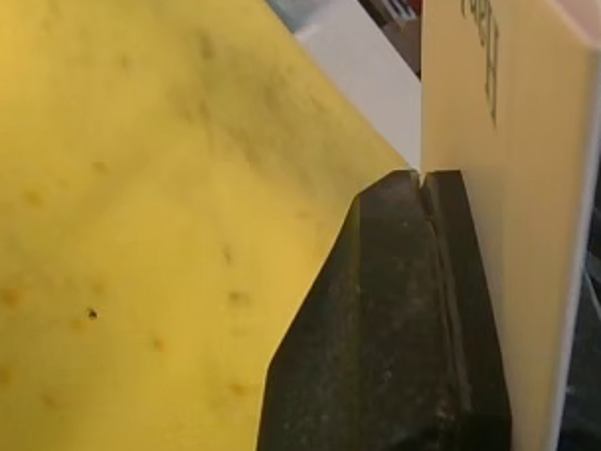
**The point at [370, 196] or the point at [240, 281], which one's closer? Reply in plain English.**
Going with the point at [370, 196].

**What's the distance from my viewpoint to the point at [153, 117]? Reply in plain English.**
287mm.

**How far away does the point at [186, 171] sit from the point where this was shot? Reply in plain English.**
Its depth is about 285mm.

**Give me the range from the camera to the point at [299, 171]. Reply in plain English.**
Somewhere near 351mm.

